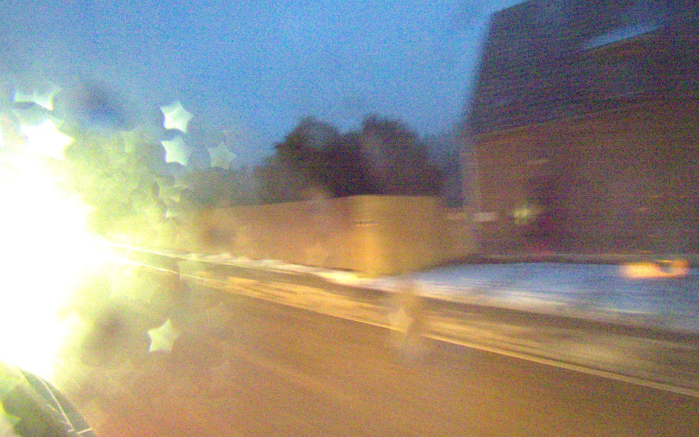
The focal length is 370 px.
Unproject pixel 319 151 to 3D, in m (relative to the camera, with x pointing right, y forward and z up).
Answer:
(-1.34, 16.29, 2.89)

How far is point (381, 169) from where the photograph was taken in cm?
1940

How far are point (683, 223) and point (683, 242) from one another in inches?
18.5

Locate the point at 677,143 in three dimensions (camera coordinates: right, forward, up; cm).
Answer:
(815, 918, 181)

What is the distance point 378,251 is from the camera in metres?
8.94

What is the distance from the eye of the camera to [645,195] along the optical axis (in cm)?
959

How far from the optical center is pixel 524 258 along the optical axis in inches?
447

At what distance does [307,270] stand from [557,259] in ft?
23.7

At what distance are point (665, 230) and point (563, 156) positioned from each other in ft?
9.91

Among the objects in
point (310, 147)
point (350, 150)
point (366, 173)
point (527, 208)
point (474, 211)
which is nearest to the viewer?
point (527, 208)

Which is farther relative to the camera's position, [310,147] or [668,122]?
[310,147]

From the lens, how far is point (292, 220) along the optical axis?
10315 mm

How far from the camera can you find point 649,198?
9563 millimetres

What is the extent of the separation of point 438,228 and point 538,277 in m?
3.17

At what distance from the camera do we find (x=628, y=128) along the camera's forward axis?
976 cm

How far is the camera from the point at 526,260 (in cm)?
1124

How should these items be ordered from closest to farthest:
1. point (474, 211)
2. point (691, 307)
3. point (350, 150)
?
point (691, 307), point (474, 211), point (350, 150)

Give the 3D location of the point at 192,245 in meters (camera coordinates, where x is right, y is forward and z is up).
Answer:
(-6.59, 15.19, -1.11)

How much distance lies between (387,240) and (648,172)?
22.9 feet

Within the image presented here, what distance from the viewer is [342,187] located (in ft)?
54.0

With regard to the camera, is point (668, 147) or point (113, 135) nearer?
point (668, 147)

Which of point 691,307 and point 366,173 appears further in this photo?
point 366,173

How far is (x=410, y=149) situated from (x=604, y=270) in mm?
13048
